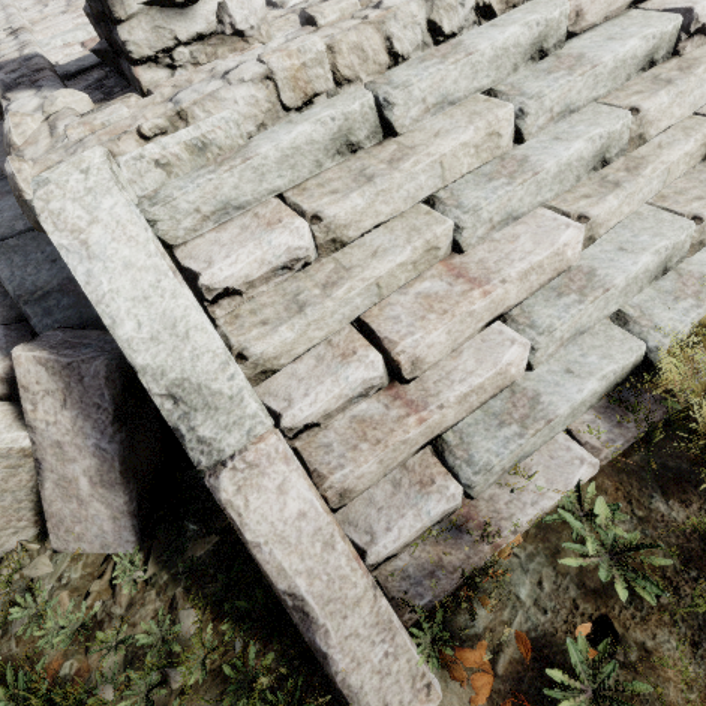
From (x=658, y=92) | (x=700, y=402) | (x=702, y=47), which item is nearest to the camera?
(x=700, y=402)

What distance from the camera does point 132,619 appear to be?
2.25 meters

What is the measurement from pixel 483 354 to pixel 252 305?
1.03 metres

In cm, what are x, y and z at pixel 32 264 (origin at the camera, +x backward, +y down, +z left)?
(-280, -53, 192)

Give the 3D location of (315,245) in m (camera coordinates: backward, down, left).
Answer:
(-2.05, -0.47, 0.16)

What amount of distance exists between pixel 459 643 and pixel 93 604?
1.70 m

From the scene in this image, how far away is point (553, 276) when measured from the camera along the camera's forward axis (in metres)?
2.29

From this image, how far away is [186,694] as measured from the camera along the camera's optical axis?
2.02 m

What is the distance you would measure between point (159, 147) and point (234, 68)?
0.49 m

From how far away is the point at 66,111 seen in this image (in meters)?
2.06

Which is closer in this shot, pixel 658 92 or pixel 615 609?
pixel 615 609

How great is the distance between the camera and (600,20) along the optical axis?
95.4 inches

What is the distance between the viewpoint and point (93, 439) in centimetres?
223

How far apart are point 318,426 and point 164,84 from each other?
5.76 ft

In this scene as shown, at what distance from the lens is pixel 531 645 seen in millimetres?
1929

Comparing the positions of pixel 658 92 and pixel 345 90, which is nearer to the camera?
pixel 345 90

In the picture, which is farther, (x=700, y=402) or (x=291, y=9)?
(x=291, y=9)

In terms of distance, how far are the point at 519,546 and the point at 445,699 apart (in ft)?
2.11

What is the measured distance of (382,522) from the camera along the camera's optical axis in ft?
6.61

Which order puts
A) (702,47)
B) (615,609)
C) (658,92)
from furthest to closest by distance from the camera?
(702,47) → (658,92) → (615,609)

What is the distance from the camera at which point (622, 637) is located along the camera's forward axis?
73.9 inches

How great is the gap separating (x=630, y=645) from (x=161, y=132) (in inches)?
103

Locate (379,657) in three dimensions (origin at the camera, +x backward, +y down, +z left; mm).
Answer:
(-1858, 1132, -99)
